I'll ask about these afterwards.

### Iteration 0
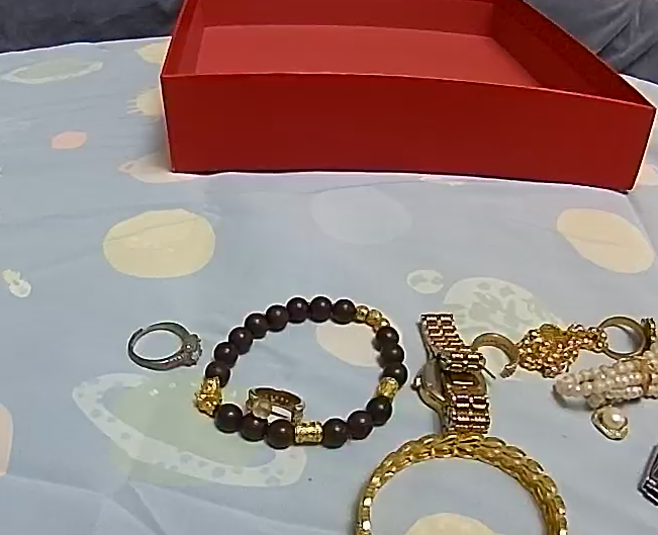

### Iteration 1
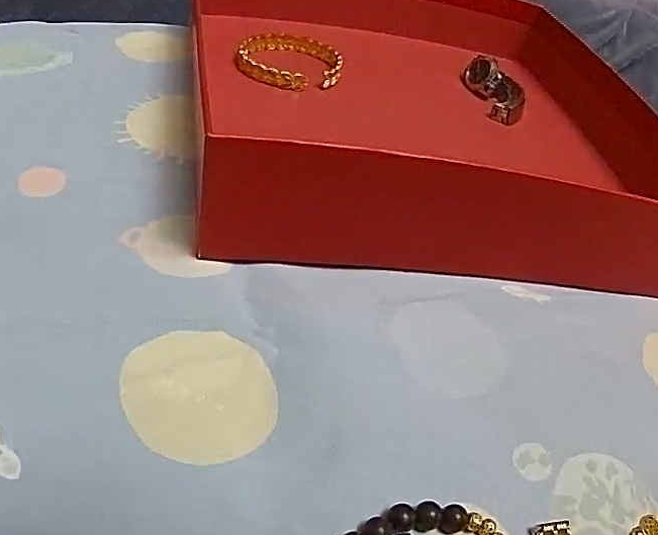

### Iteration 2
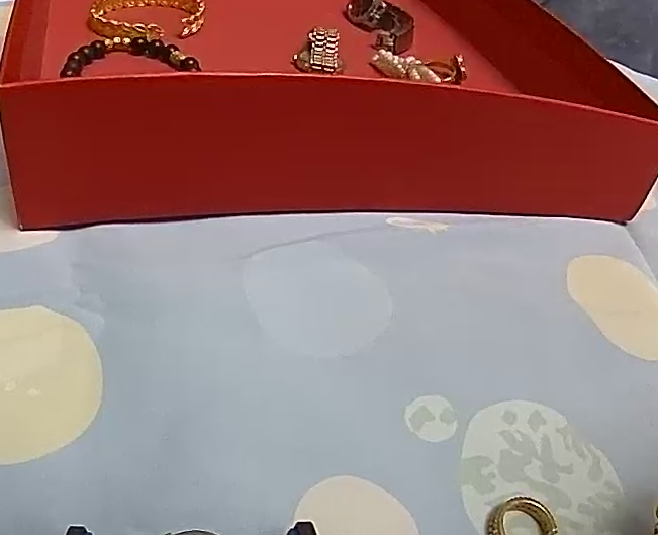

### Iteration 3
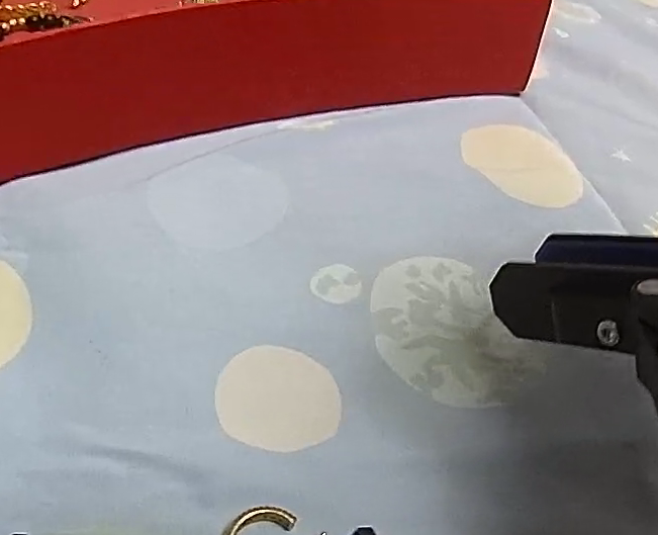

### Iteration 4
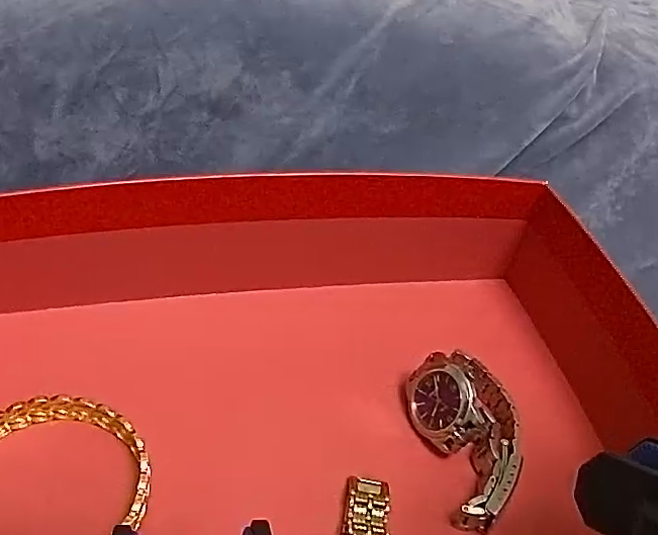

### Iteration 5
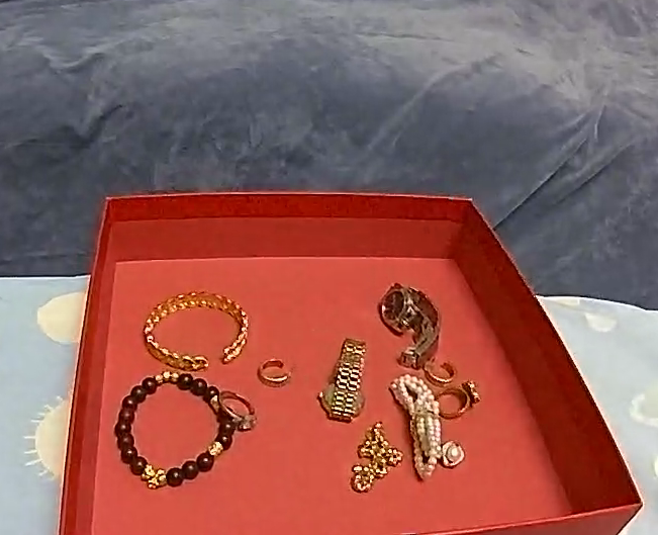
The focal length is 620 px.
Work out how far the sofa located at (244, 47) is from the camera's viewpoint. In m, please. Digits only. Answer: 0.795
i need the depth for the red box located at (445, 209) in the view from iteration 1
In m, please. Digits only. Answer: 0.210
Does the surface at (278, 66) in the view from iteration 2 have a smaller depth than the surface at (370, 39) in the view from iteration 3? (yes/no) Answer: no
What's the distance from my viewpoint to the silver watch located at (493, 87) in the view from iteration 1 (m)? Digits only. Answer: 0.360
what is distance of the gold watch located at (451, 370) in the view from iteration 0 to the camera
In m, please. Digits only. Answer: 0.194
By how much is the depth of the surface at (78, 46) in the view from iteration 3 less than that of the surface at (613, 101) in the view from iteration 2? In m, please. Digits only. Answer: 0.087
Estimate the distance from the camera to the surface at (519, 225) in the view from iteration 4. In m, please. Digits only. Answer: 0.242
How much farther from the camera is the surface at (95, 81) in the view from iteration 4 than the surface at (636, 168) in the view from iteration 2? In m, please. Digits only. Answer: 0.326
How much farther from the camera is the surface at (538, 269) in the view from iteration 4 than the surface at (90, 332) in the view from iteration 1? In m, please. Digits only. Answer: 0.059
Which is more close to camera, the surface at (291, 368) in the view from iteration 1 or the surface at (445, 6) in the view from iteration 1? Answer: surface at (291, 368) in the view from iteration 1
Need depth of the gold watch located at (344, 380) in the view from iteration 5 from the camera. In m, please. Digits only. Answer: 0.322
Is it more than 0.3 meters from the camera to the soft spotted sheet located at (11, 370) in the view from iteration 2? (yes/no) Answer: no
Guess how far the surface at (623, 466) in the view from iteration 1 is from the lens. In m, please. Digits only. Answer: 0.190
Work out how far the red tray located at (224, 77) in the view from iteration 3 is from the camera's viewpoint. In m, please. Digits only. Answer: 0.198
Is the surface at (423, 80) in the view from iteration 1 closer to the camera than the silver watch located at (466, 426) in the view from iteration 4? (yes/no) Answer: no
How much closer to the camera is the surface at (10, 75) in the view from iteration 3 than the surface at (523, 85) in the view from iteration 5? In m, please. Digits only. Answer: 0.679
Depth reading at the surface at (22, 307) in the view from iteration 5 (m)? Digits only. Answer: 0.349
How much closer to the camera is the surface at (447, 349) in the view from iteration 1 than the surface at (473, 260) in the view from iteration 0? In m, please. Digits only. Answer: 0.042
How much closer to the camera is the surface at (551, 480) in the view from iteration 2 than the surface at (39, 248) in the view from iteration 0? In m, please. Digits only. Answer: 0.091
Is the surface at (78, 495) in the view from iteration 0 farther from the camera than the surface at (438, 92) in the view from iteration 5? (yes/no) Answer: no
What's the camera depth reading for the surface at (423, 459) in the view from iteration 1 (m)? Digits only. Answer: 0.174
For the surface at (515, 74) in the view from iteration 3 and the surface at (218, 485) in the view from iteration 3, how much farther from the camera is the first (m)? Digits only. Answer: 0.130
